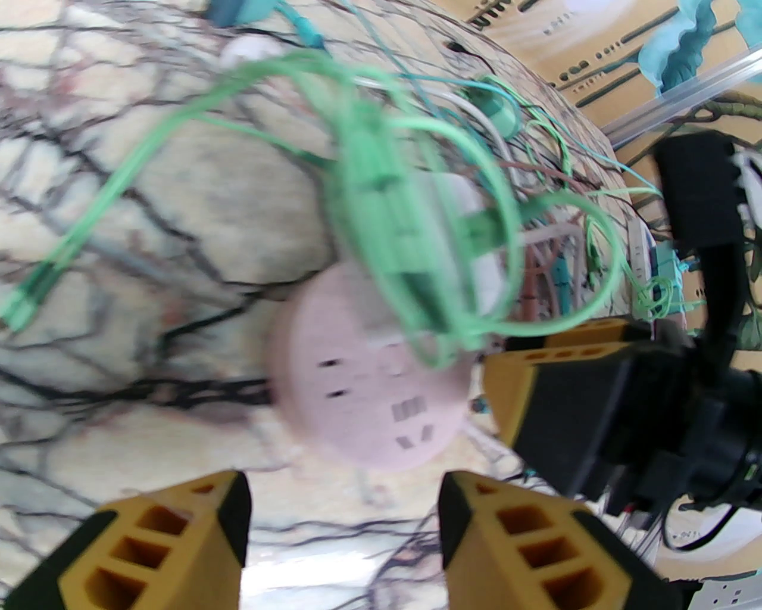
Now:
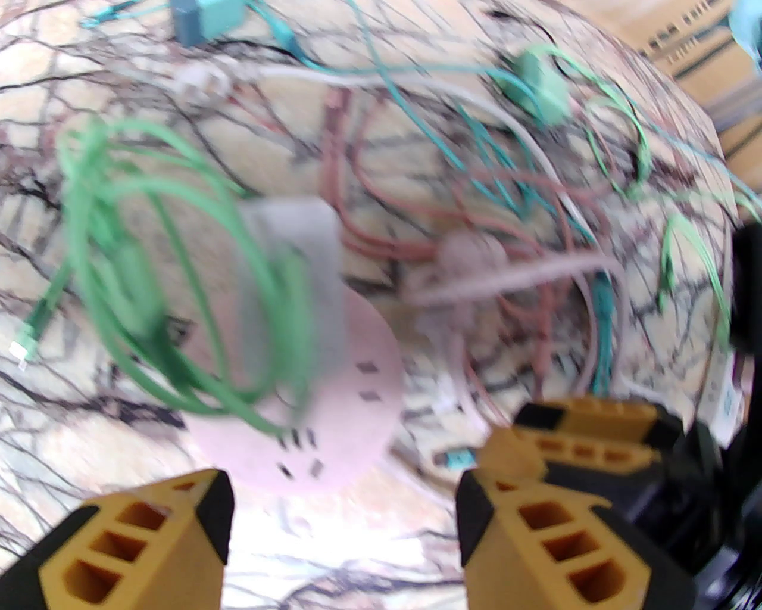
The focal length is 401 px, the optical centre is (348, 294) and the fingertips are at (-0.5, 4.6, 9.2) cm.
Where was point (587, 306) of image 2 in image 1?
[546, 280]
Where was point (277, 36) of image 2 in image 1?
[302, 34]
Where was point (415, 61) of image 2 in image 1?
[404, 76]
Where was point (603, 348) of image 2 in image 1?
[564, 308]
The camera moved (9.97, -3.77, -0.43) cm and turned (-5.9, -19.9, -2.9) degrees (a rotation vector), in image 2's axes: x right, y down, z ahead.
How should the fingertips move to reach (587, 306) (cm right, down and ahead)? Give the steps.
In image 1: (546, 280)
Lens distortion: small
With the camera's turn undone = (546, 280) rotated by (5.9, 19.9, 2.9) degrees = (771, 245)
Disparity in x = 771 - 587 = 184 px
Pixels from centre = 771 - 348 = 423 px
Depth = (focal length × move right - pixels from centre × move ahead) / disparity = (401 × 9.97 - 423 × (-0.43)) / 184 = (3997.97 - (-181.89)) / 184 = 4179.86 / 184 = 22.7 cm
Right of the camera ≈ 15.8 cm
Down from the camera ≈ 0.8 cm
Offset = (right, down, depth) - fingertips = (15.8, 0.8, 22.7) - (-0.5, 4.6, 9.2) = (16.3, -3.8, 13.5) cm
If I closed now, would that point be between the fingertips? no
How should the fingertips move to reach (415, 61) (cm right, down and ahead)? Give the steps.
In image 1: (404, 76)
Lens distortion: small
With the camera's turn undone = (404, 76) rotated by (5.9, 19.9, 2.9) degrees = (585, -7)
Disparity in x = 585 - 415 = 170 px
Pixels from centre = 585 - 348 = 237 px
Depth = (focal length × move right - pixels from centre × move ahead) / disparity = (401 × 9.97 - 237 × (-0.43)) / 170 = (3997.97 - (-101.91)) / 170 = 4099.88 / 170 = 24.1 cm
Right of the camera ≈ 4.7 cm
Down from the camera ≈ -16.3 cm
Offset = (right, down, depth) - fingertips = (4.7, -16.3, 24.1) - (-0.5, 4.6, 9.2) = (5.2, -20.9, 14.9) cm
If I closed now, would that point be between the fingertips? no
